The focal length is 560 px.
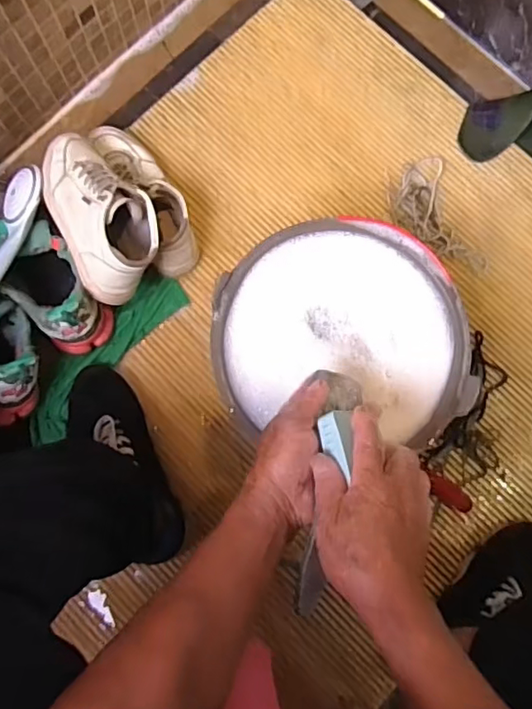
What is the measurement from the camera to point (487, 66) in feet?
2.911

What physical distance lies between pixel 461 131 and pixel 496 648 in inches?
27.22

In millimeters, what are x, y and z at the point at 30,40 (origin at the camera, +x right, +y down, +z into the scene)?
(-310, -416, 710)

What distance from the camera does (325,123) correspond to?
0.855 m

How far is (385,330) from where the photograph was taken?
2.132 feet

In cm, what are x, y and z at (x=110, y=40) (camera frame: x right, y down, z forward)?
(-23.7, -48.1, 82.5)

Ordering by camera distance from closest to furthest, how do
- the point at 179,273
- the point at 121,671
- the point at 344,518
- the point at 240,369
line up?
1. the point at 121,671
2. the point at 344,518
3. the point at 240,369
4. the point at 179,273

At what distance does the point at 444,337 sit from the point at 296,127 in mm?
425

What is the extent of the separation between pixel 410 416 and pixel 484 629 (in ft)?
0.822

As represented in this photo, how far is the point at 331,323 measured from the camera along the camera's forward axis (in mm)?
649

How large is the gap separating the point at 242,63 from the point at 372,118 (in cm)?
22.3

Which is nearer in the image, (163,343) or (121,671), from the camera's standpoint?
(121,671)

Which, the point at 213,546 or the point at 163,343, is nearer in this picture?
the point at 213,546

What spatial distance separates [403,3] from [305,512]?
844mm

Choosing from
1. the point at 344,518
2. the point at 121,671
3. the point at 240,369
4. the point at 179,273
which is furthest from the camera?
the point at 179,273

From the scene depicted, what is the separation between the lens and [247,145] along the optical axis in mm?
847

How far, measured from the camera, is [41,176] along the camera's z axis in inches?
28.59

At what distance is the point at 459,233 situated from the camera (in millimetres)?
829

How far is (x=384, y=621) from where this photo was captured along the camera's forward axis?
0.401 m

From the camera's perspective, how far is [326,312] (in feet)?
2.132

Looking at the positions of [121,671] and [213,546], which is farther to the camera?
[213,546]

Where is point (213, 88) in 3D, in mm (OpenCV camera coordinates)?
(-82, -418, 855)

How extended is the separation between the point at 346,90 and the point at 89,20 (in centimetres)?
39.3
